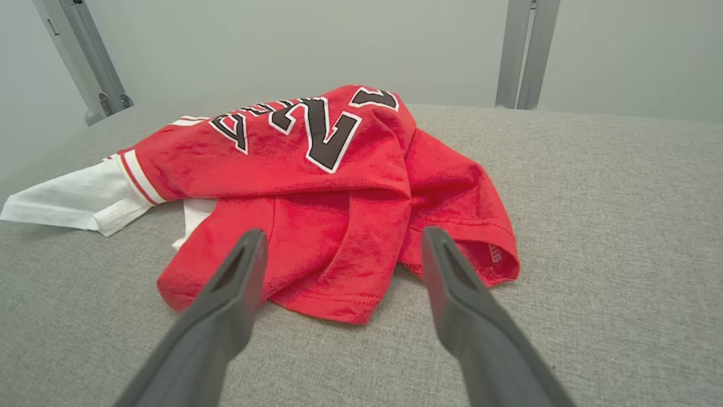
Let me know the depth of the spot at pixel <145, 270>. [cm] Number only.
28.4
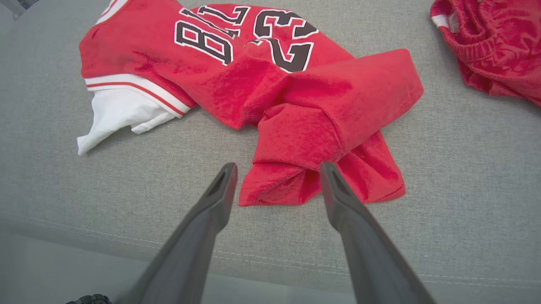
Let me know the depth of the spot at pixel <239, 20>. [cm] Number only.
26.1
